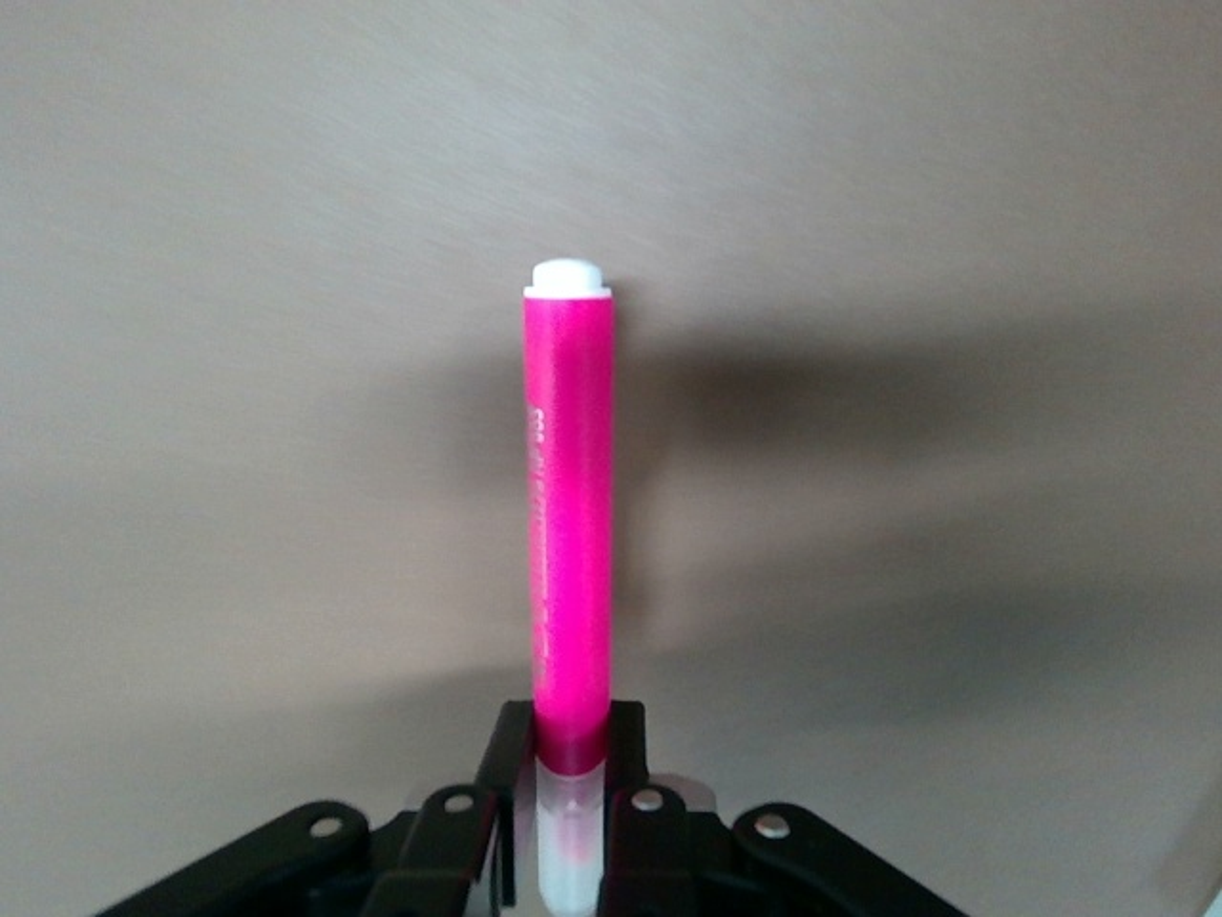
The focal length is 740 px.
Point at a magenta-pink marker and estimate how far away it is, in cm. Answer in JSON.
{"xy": [566, 306], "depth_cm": 12.0}
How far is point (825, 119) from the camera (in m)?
0.142
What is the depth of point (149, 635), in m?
0.184
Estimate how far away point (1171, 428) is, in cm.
15.7
